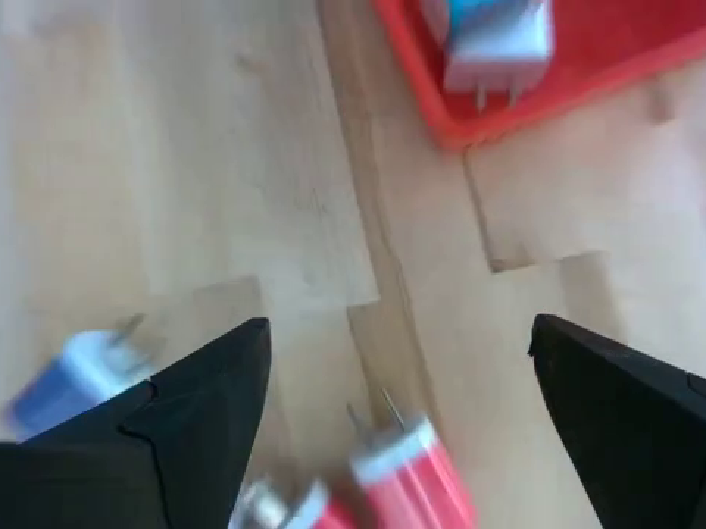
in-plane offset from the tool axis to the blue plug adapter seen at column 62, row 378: left: 11.1 cm, then down: 3.4 cm
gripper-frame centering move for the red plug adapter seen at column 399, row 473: left: 0.1 cm, then down: 5.7 cm
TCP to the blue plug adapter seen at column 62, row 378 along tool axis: 3.7 cm
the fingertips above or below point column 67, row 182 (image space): below
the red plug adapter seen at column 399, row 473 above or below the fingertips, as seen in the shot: below
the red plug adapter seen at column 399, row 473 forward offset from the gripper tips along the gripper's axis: 2.0 cm
